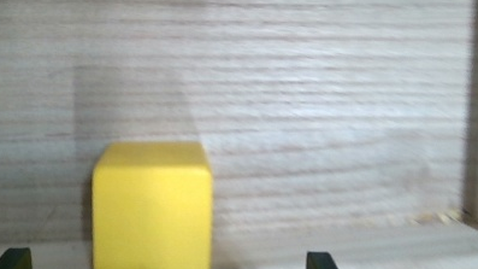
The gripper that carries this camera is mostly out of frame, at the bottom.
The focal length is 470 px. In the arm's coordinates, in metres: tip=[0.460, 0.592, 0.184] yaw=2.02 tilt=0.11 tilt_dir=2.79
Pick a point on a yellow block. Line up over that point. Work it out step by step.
Yellow block: at (151, 199)
Going straight down, the gripper lands at: (171, 232)
Gap right in the picture ≈ -0.009 m
Gap up in the picture ≈ 0.014 m
Picture right, in the arm's axes = (cos(yaw), sin(yaw)) = (cos(2.02), sin(2.02)) = (-0.434, 0.901)
Picture up, in the arm's axes = (-sin(yaw), cos(yaw)) = (-0.901, -0.434)
Move = gap right * picture right + gap up * picture up = -0.009 * (-0.434, 0.901) + 0.014 * (-0.901, -0.434) = (-0.009, -0.014) m
New position = tip + move = (0.460, 0.592) + (-0.009, -0.014) = (0.451, 0.578) m
Length of the move = sqrt((-0.009)^2 + (-0.014)^2) = 0.017 m
Lined up to begin with (within 0.02 m)? 0.017 < 0.02, so yes
